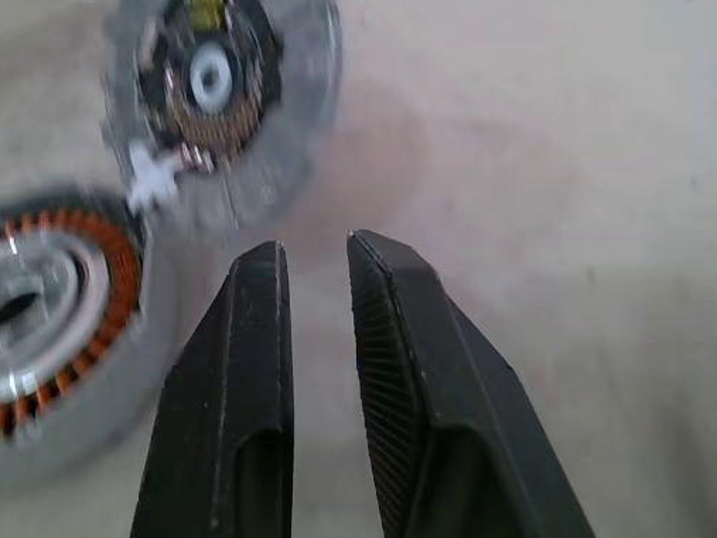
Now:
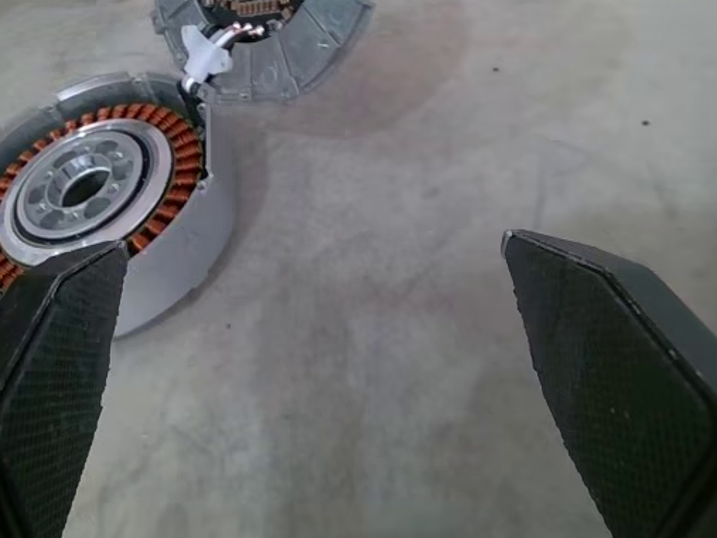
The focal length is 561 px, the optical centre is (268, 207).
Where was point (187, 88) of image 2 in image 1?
[131, 207]
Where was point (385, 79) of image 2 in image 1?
[338, 203]
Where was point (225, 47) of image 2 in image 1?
[171, 173]
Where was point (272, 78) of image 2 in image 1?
[217, 213]
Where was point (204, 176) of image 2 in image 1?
[137, 310]
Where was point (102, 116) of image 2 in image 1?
[43, 220]
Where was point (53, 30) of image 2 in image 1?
[10, 104]
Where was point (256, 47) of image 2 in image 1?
[203, 181]
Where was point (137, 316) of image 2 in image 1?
[54, 460]
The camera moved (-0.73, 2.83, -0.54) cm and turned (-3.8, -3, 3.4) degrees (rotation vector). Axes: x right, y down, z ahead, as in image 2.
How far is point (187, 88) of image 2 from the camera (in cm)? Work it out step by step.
In image 1: (131, 207)
Lens distortion: small
With the camera's turn undone = (131, 207) rotated by (3.8, 3, -3.4) degrees = (161, 177)
Disparity in y = 177 - 88 = 89 px
Pixels from centre = 177 - 207 = -30 px
Depth = (focal length * move down - pixels from centre * move ahead) / disparity = (561 * 2.83 - (-30) * (-0.54)) / 89 = (1587.63 - 16.2) / 89 = 1571.43 / 89 = 17.7 cm
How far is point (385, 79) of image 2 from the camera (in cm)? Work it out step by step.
In image 1: (338, 203)
Lens distortion: small
With the camera's turn undone = (338, 203) rotated by (3.8, 3, -3.4) degrees = (367, 160)
Disparity in y = 160 - 79 = 81 px
Pixels from centre = 160 - 207 = -47 px
Depth = (focal length * move down - pixels from centre * move ahead) / disparity = (561 * 2.83 - (-47) * (-0.54)) / 81 = (1587.63 - 25.38) / 81 = 1562.25 / 81 = 19.3 cm
